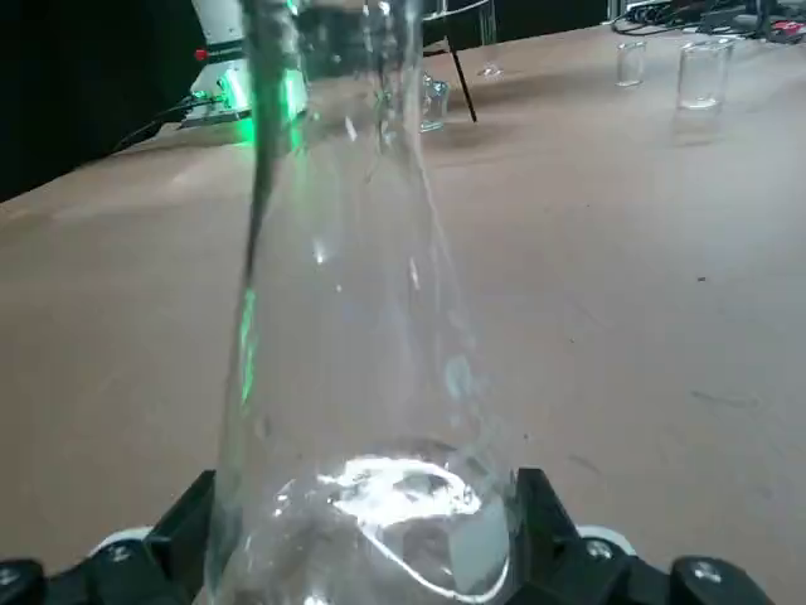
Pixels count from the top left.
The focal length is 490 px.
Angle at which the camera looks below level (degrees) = 30
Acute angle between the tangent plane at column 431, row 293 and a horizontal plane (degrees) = 0
